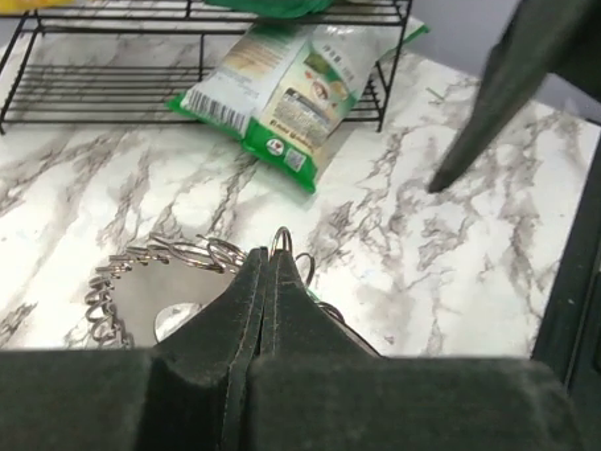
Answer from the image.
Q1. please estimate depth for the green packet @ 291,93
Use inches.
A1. 20.0 in

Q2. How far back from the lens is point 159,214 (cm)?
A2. 50.6 cm

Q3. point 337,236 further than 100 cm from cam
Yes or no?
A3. no

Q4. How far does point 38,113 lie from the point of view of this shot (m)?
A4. 0.578 m

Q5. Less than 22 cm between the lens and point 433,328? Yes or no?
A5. no

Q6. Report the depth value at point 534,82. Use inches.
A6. 5.7 in

